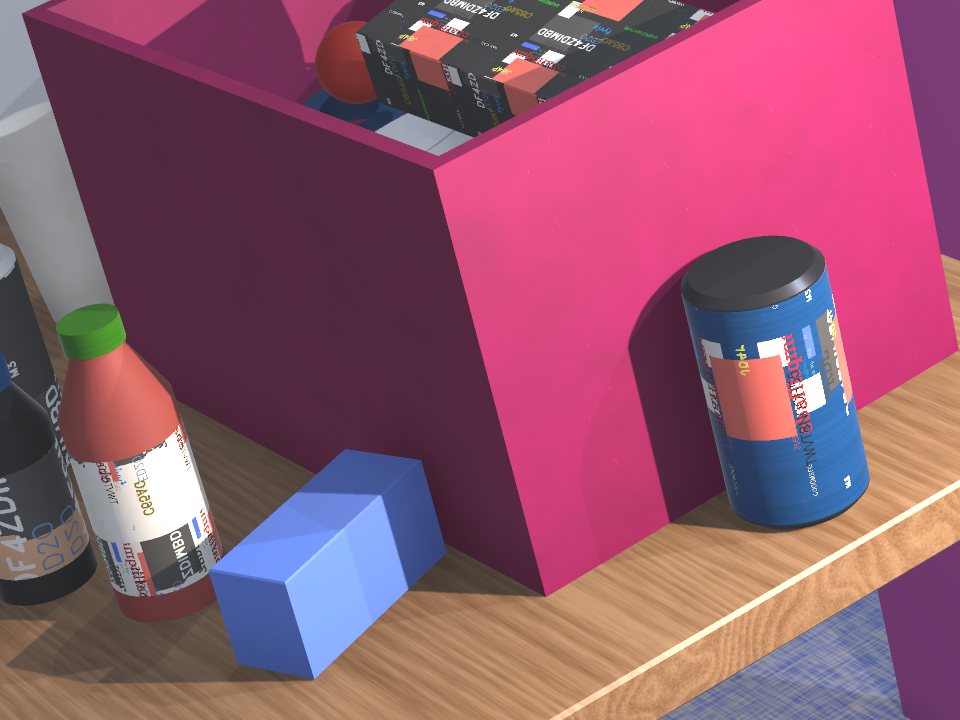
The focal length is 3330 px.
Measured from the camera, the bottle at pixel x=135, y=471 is 1.55 m away.
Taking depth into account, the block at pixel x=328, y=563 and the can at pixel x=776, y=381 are 0.22 m apart.
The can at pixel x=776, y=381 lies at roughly 1.49 m from the camera.
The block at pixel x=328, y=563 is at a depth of 1.51 m.
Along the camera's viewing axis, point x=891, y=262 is 1.60 m out.
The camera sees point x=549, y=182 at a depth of 1.46 m.
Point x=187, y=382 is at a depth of 1.76 m.
